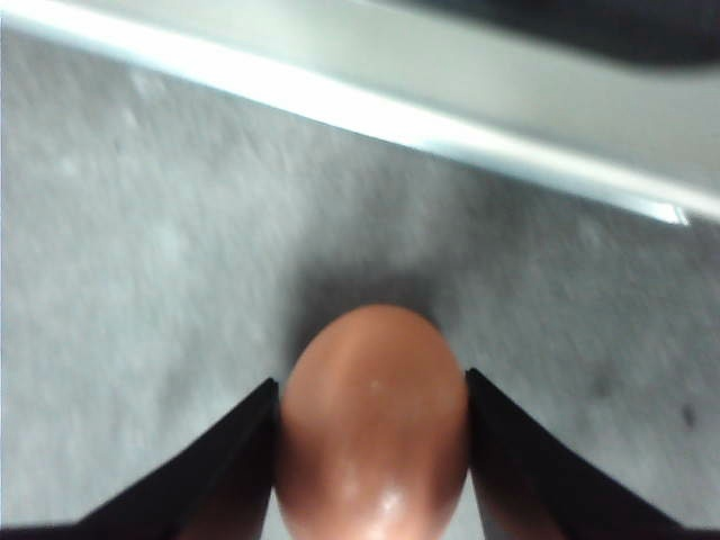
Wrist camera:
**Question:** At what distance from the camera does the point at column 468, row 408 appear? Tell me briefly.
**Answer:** That's 10 cm.

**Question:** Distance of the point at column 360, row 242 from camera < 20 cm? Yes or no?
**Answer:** yes

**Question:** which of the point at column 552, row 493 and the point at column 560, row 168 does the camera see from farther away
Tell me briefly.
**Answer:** The point at column 560, row 168 is farther.

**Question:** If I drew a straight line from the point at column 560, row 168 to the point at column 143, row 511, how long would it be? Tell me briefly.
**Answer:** Roughly 12 cm.

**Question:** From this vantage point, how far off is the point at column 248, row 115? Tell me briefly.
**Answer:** Looks like 14 cm.

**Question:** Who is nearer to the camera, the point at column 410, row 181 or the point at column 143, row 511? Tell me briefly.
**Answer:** The point at column 143, row 511 is in front.

